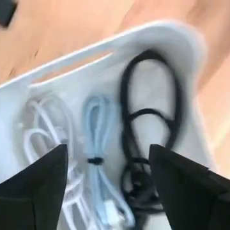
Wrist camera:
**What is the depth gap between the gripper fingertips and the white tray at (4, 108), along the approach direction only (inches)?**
The axial distance from the jaws to the white tray at (4, 108) is 3.1 in.

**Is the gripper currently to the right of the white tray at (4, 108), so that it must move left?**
yes

